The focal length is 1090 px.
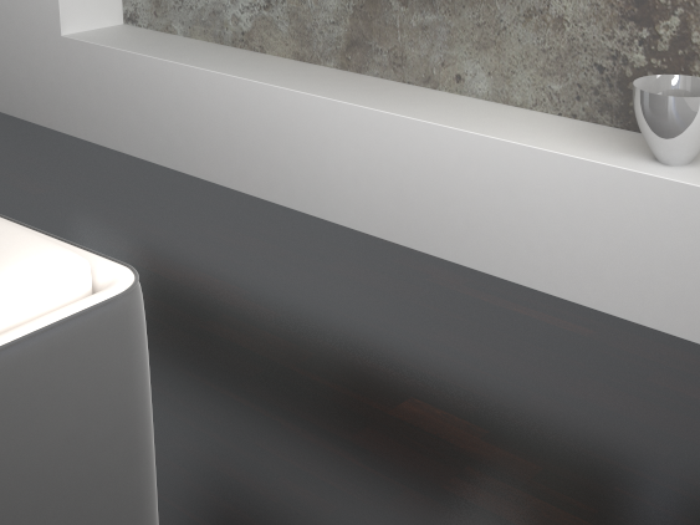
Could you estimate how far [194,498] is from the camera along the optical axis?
2.14 meters

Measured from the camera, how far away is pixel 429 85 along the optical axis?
3.30 meters

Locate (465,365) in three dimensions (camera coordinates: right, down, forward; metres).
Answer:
(0.26, 0.23, 2.56)

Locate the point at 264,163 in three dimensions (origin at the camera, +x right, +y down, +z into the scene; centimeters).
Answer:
(-27, -31, 349)

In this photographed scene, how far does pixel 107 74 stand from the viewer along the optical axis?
12.9ft

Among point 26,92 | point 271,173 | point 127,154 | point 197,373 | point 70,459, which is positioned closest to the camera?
point 70,459

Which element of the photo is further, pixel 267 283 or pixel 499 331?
pixel 267 283

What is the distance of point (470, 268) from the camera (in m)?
3.04

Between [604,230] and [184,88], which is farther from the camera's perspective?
[184,88]

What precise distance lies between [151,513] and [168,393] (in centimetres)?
95

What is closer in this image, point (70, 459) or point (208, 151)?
point (70, 459)

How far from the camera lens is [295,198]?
11.3 ft

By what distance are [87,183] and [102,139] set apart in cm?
41

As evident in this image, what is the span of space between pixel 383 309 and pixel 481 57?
82 cm

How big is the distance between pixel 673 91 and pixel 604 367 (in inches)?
27.9

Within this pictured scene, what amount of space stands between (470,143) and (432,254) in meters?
0.37

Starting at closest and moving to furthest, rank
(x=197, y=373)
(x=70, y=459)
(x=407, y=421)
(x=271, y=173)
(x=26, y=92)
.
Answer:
(x=70, y=459) → (x=407, y=421) → (x=197, y=373) → (x=271, y=173) → (x=26, y=92)

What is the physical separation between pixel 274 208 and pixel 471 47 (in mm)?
814

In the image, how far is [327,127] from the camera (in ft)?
10.7

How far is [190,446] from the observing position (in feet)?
7.54

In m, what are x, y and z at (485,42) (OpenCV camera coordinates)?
(0.39, -0.63, 3.10)

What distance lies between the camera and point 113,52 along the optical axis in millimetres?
3864

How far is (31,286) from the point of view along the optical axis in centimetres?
136
